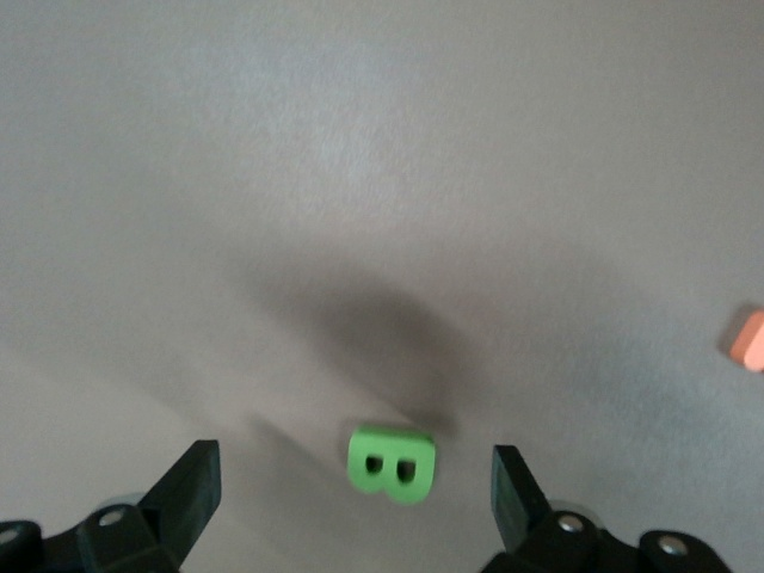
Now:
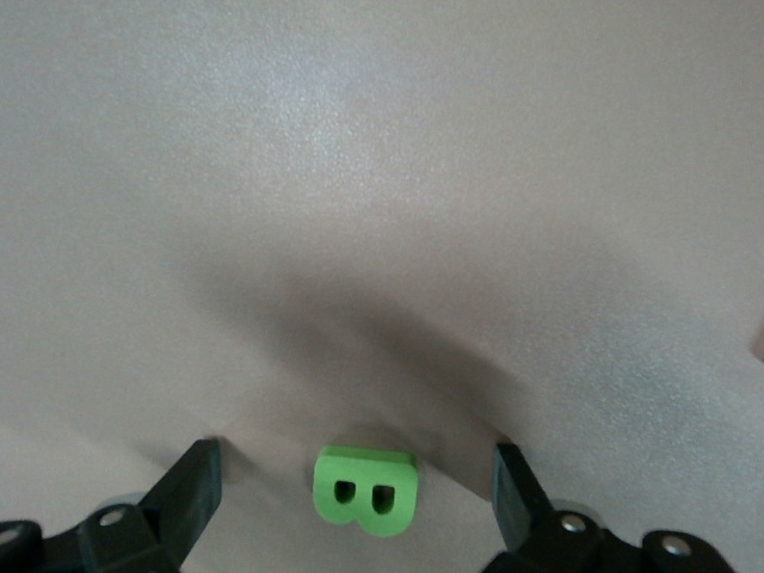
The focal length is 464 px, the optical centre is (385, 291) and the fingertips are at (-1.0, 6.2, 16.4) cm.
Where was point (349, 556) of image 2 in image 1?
[377, 522]
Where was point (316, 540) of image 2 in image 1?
[350, 505]
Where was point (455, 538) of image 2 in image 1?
[467, 507]
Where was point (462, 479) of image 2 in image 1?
[473, 455]
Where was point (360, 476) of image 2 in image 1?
[386, 452]
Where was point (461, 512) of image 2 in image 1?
[472, 484]
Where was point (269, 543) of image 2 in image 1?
[309, 508]
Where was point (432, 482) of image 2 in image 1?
[448, 458]
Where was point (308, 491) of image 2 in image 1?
[343, 465]
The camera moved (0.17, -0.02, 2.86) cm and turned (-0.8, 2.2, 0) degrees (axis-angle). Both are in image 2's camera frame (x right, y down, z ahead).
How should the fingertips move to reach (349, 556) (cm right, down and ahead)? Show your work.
Match in image 1: (377, 522)
Lens distortion: small
Without the rotation = (377, 522) rotated by (0.8, -2.2, 0) degrees = (359, 514)
Disparity in y = 514 − 556 = -42 px
Pixels from centre = 514 − 291 = 223 px
Depth = (focal length × move down − pixels from centre × move ahead) ÷ disparity = (464 × (-0.02) − 223 × 2.86) ÷ (-42) = (-9.28 − 637.78) ÷ (-42) = -647.06 ÷ (-42) = 15.4 cm
Right of the camera = (x − centre x) × depth ÷ focal length = (349 − 385) × 15.4 ÷ 464 = -1.2 cm
Down from the camera = (y − centre y) × depth ÷ focal length = (556 − 291) × 15.4 ÷ 464 = 8.8 cm
Offset = (right, down, depth) − fingertips = (-1.2, 8.8, 15.4) − (-1.0, 6.2, 16.4) = (-0.2, 2.6, -1.0) cm
Between the fingers? no
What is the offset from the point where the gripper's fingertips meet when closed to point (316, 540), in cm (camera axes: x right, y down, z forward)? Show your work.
Match in image 1: (350, 505)
Lens distortion: small
Without the rotation = (350, 505) rotated by (0.8, -2.2, 0) degrees = (332, 498)
Disparity in y = 498 − 540 = -42 px
Pixels from centre = 498 − 291 = 207 px
Depth = (focal length × move down − pixels from centre × move ahead) ÷ disparity = (464 × (-0.02) − 207 × 2.86) ÷ (-42) = (-9.28 − 592.02) ÷ (-42) = -601.3 ÷ (-42) = 14.3 cm
Right of the camera = (x − centre x) × depth ÷ focal length = (316 − 385) × 14.3 ÷ 464 = -2.1 cm
Down from the camera = (y − centre y) × depth ÷ focal length = (540 − 291) × 14.3 ÷ 464 = 7.7 cm
Offset = (right, down, depth) − fingertips = (-2.1, 7.7, 14.3) − (-1.0, 6.2, 16.4) = (-1.1, 1.5, -2.1) cm
Between the fingers? maybe
